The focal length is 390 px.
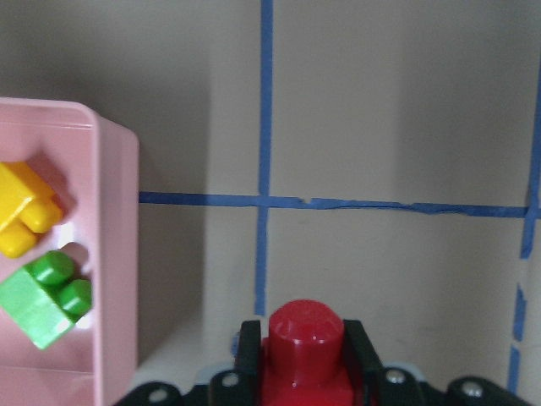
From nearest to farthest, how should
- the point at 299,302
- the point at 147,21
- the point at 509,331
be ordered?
the point at 299,302, the point at 147,21, the point at 509,331

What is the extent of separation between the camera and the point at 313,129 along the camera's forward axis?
0.34 metres

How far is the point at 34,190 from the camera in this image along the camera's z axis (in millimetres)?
309

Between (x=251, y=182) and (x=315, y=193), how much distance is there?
0.06 m

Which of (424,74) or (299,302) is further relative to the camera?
(424,74)

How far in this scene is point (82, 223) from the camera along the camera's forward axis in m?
0.34

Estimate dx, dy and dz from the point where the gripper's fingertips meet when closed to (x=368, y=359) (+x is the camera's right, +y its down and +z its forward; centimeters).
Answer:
(1.9, -0.8, -3.5)

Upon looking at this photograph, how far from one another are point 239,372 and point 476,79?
322 millimetres

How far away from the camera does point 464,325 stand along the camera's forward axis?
1.173ft

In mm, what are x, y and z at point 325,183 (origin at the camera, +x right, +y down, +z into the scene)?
(46, -17, 341)

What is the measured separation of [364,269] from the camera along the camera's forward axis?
13.78 inches

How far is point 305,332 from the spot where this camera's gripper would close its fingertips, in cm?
3.0

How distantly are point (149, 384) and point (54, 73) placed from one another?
0.31 m

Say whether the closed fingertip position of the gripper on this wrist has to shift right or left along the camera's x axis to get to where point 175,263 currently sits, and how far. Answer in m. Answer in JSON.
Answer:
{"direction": "left", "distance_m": 0.097}

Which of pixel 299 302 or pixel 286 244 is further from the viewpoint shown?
pixel 286 244

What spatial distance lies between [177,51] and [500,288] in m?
0.35

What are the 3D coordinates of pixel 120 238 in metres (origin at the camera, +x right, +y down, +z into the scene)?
(-0.115, 0.027, 0.298)

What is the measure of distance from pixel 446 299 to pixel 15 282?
0.36m

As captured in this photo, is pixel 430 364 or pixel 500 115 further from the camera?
pixel 430 364

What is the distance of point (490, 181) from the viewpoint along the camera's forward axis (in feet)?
1.12

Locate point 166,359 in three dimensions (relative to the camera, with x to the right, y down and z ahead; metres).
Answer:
(-0.097, 0.143, 0.359)

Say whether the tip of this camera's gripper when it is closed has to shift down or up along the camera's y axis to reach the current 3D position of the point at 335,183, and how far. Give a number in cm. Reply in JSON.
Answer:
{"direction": "up", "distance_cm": 7.4}

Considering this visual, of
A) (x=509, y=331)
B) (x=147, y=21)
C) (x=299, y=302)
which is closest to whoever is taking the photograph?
(x=299, y=302)

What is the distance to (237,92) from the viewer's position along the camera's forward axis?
1.083ft

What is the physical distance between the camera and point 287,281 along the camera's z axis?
1.151 ft

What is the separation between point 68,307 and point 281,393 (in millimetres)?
253

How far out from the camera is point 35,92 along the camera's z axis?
329 mm
